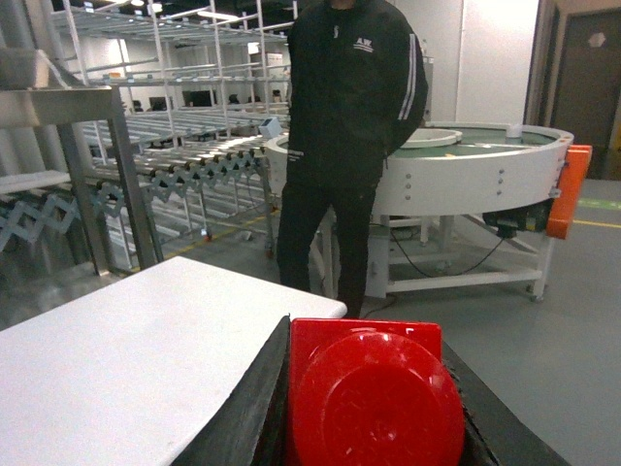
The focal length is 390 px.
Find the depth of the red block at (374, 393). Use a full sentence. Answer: The red block at (374, 393) sits 65 millimeters from the camera.
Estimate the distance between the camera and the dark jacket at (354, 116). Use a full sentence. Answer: The camera sees the dark jacket at (354, 116) at a depth of 1376 millimeters.
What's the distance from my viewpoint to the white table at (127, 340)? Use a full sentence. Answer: Relative to the camera, the white table at (127, 340) sits at a depth of 650 millimeters.
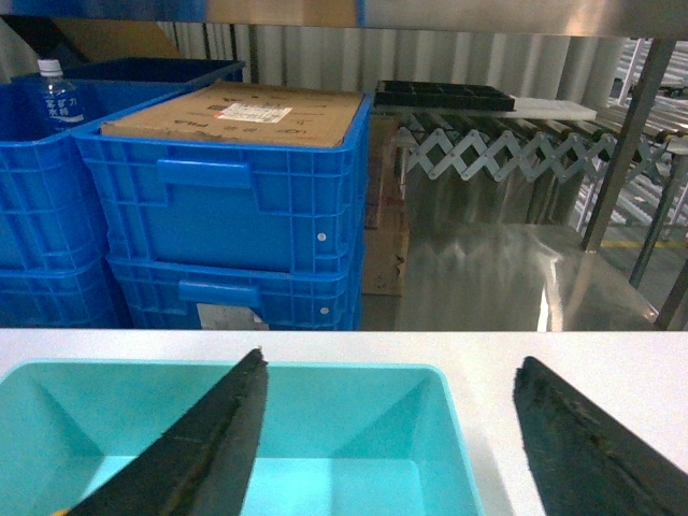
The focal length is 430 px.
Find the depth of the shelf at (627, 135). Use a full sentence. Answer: The shelf at (627, 135) sits 1123 millimeters from the camera.
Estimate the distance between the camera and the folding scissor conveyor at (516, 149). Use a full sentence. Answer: The camera sees the folding scissor conveyor at (516, 149) at a depth of 1386 millimeters.
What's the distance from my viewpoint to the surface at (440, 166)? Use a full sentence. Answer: Relative to the camera, the surface at (440, 166) sits at a depth of 1388 millimeters.
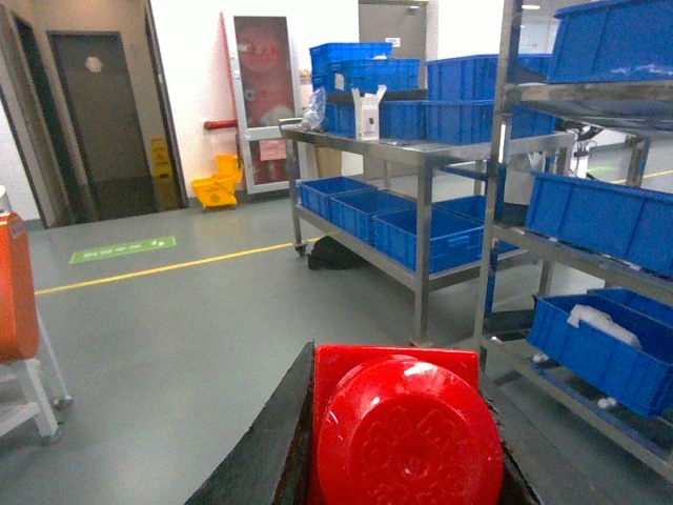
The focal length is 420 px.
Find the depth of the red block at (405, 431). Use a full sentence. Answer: The red block at (405, 431) sits 64 millimeters from the camera.
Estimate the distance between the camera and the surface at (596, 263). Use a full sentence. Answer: The camera sees the surface at (596, 263) at a depth of 1082 millimeters.
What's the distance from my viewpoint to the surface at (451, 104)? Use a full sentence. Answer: Relative to the camera, the surface at (451, 104) sits at a depth of 1707 millimeters.
